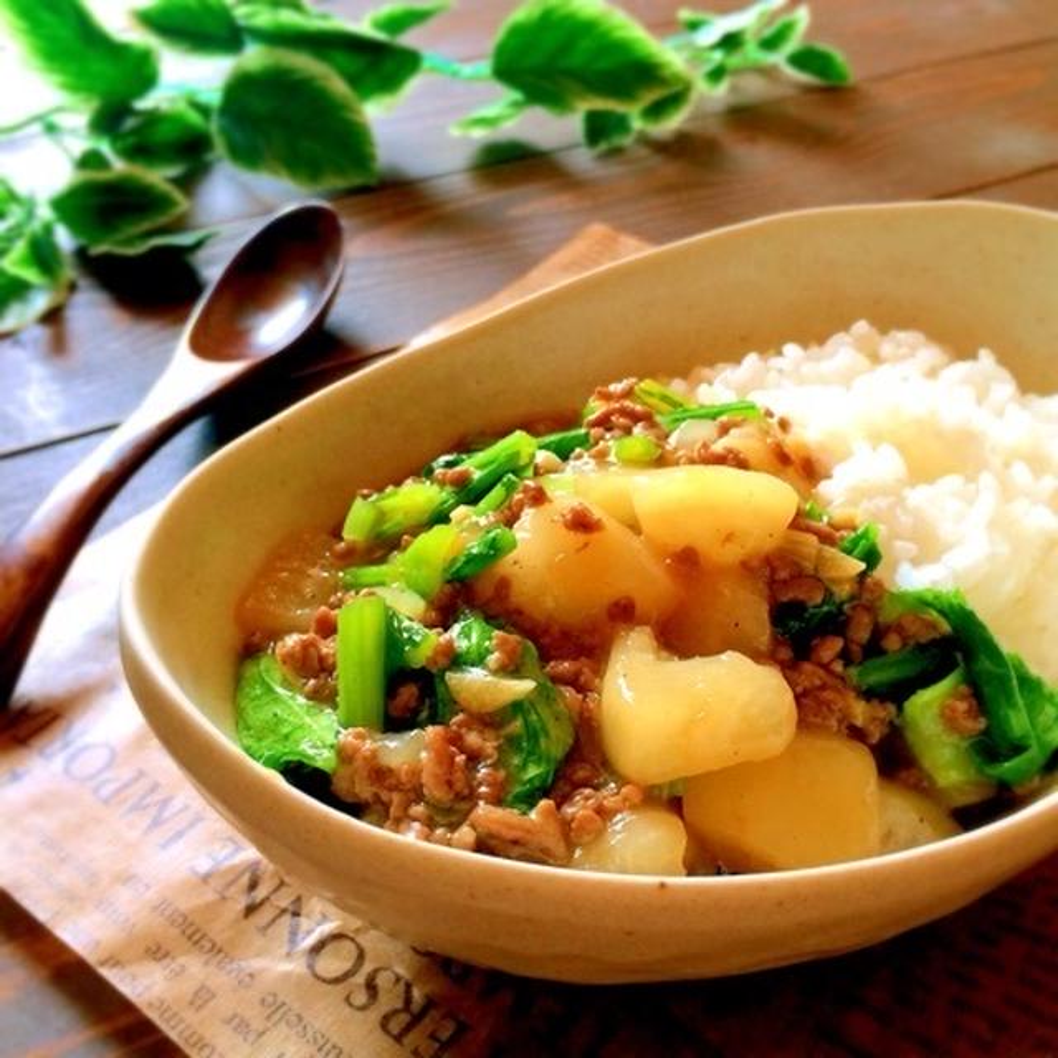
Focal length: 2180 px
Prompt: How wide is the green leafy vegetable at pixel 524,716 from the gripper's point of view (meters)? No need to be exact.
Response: 0.02 meters

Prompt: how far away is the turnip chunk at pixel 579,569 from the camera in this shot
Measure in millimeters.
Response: 395 millimeters

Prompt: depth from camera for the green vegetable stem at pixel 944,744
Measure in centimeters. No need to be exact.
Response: 40 centimeters

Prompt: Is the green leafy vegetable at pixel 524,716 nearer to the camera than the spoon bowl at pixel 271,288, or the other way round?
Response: The green leafy vegetable

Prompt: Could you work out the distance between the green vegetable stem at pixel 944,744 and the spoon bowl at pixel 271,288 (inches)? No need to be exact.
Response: 10 inches

